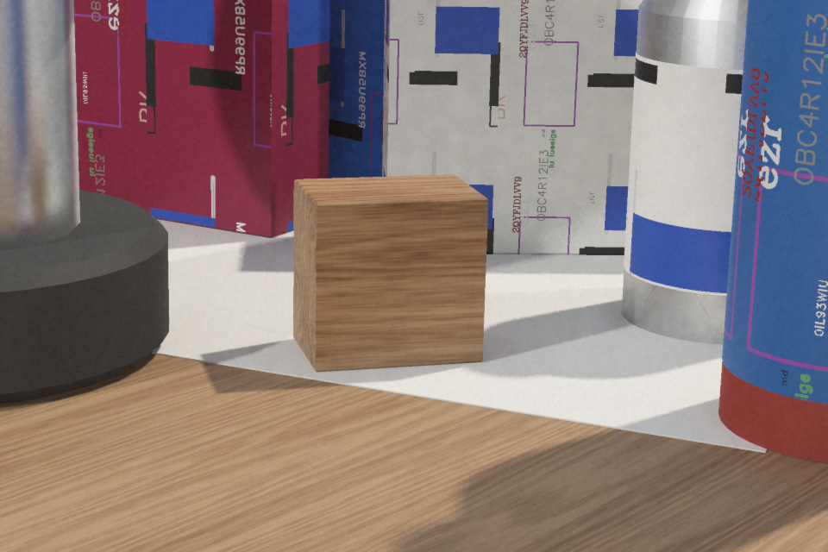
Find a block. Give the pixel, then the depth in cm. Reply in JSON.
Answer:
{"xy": [389, 272], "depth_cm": 46.9}

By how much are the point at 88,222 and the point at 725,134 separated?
7.27 inches

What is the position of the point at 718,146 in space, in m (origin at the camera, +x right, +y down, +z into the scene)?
(0.088, -0.037, 0.491)

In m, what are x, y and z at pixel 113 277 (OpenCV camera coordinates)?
(-0.080, 0.000, 0.452)

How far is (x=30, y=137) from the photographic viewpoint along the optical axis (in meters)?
0.453

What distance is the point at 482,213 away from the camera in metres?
0.472

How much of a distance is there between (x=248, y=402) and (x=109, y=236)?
6.5 centimetres

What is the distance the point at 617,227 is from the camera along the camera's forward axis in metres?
0.603

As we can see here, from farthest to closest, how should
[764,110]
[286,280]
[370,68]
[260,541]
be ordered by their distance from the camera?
[370,68]
[286,280]
[764,110]
[260,541]

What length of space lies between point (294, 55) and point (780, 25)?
9.90 inches

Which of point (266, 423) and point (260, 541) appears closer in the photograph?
point (260, 541)

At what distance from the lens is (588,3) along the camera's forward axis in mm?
582

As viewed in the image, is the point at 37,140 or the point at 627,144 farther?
the point at 627,144

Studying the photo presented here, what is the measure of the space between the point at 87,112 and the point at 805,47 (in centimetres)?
33.4

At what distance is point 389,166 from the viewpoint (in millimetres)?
593

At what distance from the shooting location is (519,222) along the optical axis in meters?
0.601

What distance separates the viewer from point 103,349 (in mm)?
453

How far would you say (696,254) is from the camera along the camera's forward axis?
501mm
